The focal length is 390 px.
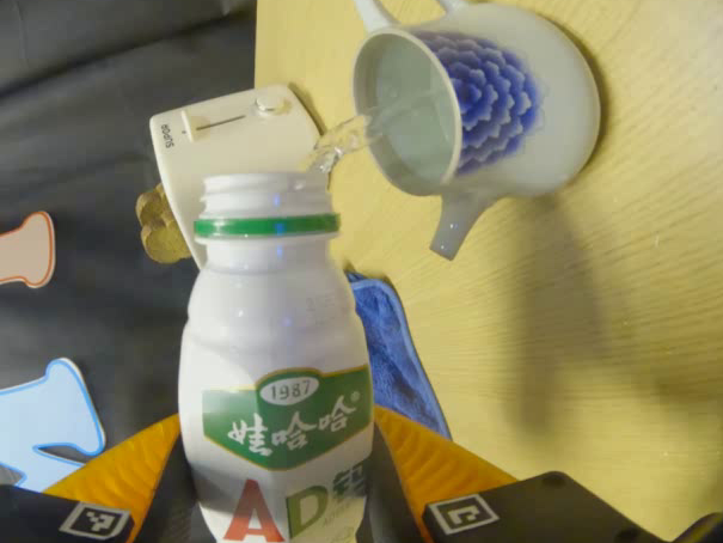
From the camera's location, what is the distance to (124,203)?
54.6 cm

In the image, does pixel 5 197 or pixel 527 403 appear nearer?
pixel 527 403

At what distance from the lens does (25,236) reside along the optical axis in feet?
1.51

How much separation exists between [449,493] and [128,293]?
556 mm

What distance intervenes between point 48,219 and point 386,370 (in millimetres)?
591

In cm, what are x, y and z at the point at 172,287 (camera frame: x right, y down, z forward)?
(-27.8, 3.1, 52.7)

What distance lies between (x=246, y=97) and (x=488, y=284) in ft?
1.15

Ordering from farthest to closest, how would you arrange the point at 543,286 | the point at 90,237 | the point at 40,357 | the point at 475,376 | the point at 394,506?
the point at 90,237, the point at 40,357, the point at 475,376, the point at 543,286, the point at 394,506

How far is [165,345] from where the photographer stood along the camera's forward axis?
49.3 centimetres

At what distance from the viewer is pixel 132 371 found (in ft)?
1.51

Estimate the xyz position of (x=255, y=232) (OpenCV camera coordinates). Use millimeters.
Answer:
(-24, -10, 86)

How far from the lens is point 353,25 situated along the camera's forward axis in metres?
0.27

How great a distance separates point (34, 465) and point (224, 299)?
595 millimetres

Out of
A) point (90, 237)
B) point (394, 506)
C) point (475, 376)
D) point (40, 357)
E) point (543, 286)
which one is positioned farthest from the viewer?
point (90, 237)

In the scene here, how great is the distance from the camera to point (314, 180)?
0.10 m

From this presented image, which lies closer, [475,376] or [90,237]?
[475,376]

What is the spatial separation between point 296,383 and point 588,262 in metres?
0.17

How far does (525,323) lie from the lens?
239mm

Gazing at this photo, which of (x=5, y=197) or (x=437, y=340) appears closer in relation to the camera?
(x=437, y=340)

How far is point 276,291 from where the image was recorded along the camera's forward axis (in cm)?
8.9

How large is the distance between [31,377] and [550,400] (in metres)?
0.63

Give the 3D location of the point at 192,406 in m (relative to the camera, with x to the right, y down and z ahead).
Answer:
(-0.042, 0.041, 0.089)

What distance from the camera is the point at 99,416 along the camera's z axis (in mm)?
417
